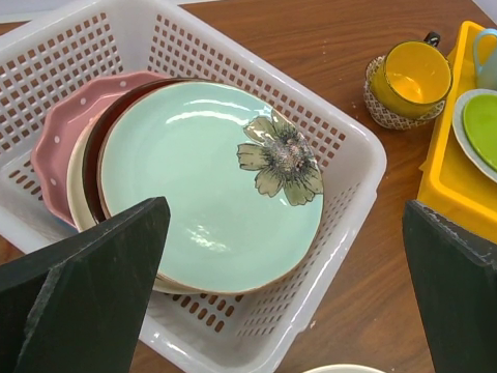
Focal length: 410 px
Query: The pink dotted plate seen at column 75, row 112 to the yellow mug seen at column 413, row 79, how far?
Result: 40.0 cm
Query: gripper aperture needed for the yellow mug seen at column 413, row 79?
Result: 10.0 cm
